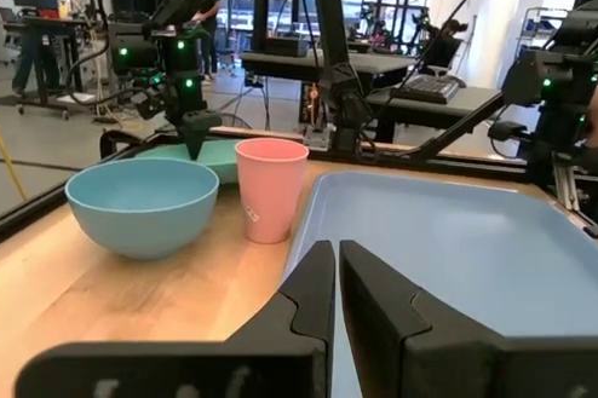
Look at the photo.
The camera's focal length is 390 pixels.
<question>Along the gripper's forward direction, how far do the fingertips have left to the cup?
A) 32 centimetres
B) 18 centimetres
C) 57 centimetres</question>
<answer>A) 32 centimetres</answer>
<question>How far laterally do the gripper fingers have to travel to be aligned with the cup?
A) 4 centimetres right
B) 4 centimetres left</question>
<answer>B) 4 centimetres left</answer>
